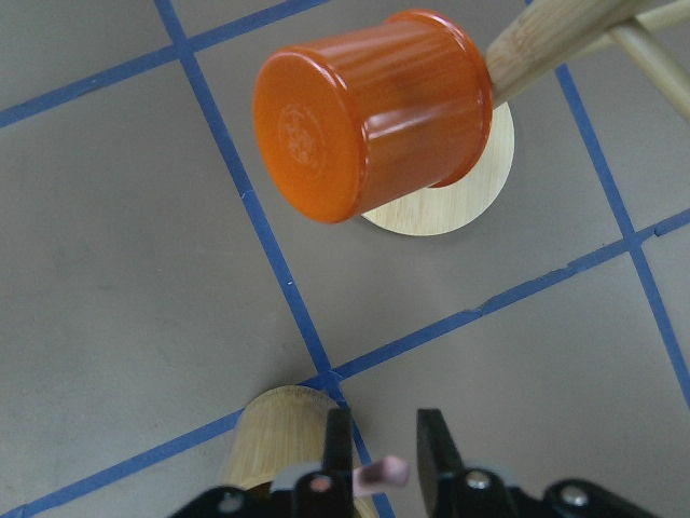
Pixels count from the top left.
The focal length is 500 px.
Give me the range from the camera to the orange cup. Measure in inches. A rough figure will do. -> About 7 inches
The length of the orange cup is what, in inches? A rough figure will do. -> About 4 inches
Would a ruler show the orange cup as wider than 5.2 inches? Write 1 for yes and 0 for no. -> 0
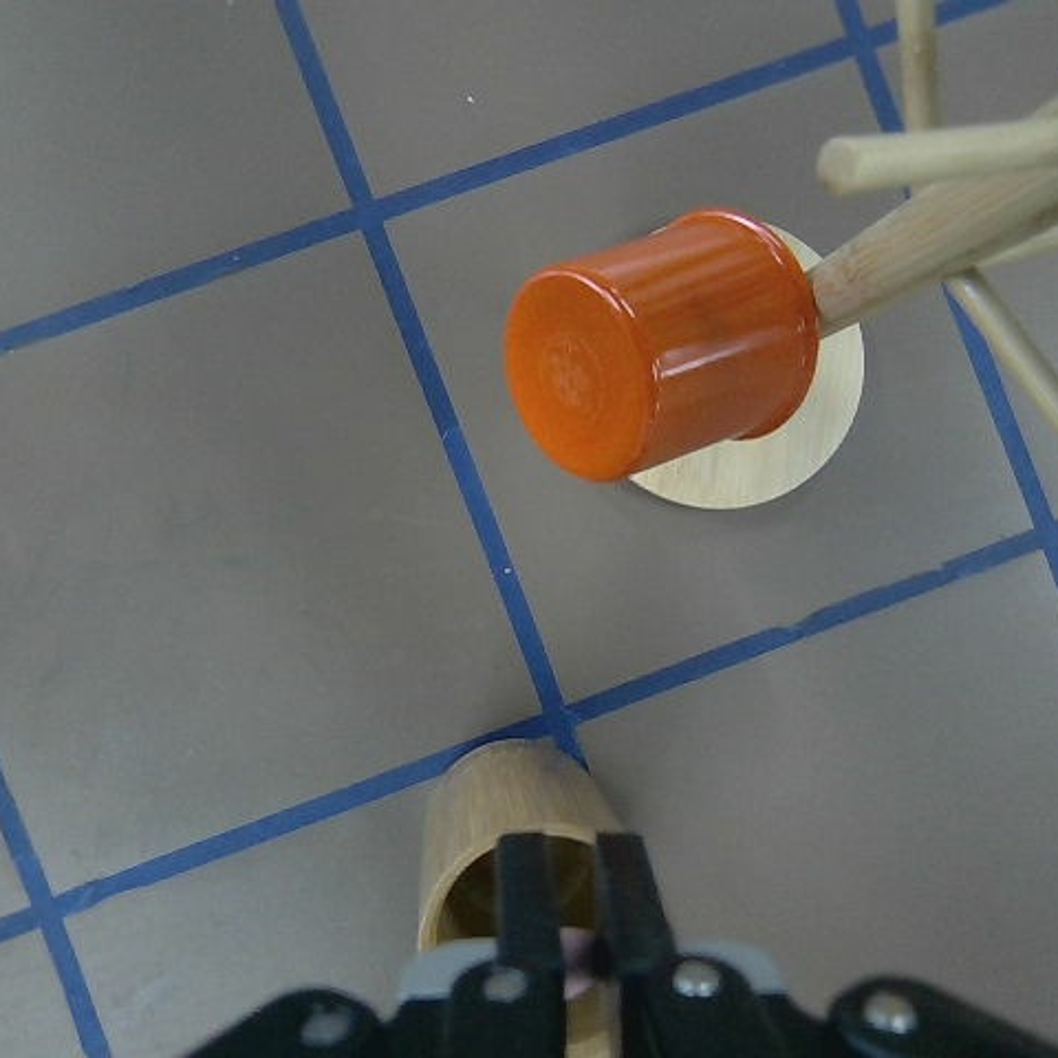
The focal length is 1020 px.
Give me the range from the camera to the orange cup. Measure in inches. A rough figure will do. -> About 11 inches
